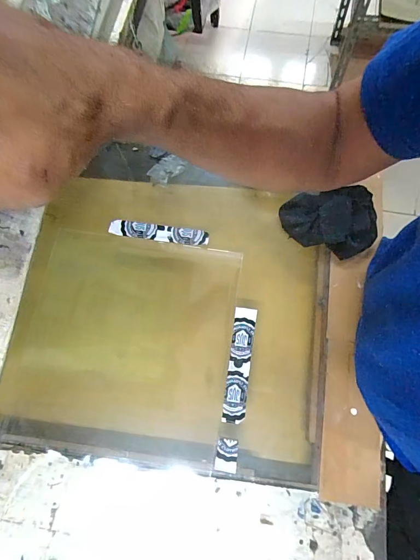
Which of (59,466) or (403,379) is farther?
(59,466)

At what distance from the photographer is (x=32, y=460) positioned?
0.452m

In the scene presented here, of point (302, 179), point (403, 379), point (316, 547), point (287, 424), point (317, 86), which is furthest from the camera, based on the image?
point (317, 86)

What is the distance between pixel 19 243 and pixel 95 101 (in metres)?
0.078

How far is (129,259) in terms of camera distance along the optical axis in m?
0.573

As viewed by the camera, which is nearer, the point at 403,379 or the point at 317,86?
the point at 403,379

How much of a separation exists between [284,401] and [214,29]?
1775 mm

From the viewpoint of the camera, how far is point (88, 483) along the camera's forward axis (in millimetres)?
445

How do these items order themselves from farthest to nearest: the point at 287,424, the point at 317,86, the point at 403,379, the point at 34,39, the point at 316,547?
the point at 317,86
the point at 287,424
the point at 316,547
the point at 403,379
the point at 34,39

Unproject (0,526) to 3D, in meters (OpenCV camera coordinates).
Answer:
(-0.270, 0.317, 0.434)

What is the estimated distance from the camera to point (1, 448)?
17.98 inches

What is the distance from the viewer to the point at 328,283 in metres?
0.506

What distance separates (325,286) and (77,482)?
0.437 meters

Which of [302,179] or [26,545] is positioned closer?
[302,179]

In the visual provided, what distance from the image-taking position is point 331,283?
19.87 inches

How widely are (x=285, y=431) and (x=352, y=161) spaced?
0.379 metres

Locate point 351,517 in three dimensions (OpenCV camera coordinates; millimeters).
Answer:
(178, 299, 425)

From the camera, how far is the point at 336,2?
165.0cm

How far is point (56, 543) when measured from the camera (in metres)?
0.427

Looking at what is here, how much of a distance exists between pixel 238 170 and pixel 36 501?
0.484 m

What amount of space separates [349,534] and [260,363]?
0.233m

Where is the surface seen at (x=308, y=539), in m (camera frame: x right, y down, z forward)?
(0.122, 0.322, 0.419)

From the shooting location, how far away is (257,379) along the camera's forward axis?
0.519 m
